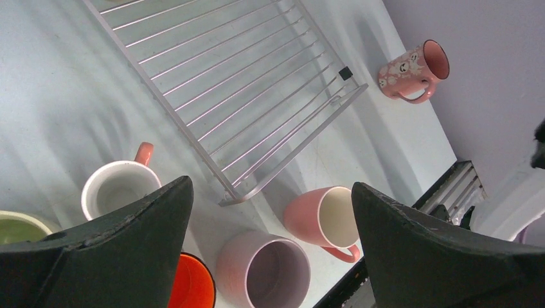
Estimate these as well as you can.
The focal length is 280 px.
> What's the remaining forward stroke to the handle located at (144, 152) in mm?
107
> to reach the handle located at (144, 152) do the jaws go right? Write 1 for yes and 0 for no.
0
> Right or left: which way to slide the gripper toward the orange cup located at (193, 288)?
left
> how far ahead of the gripper tips is the pink cup located at (261, 266) along its axis
Report lengths in mm.
47
> How far do I need to slide sideways to line up with the pink cup located at (261, 266) in mm? Count right as positive.
-16
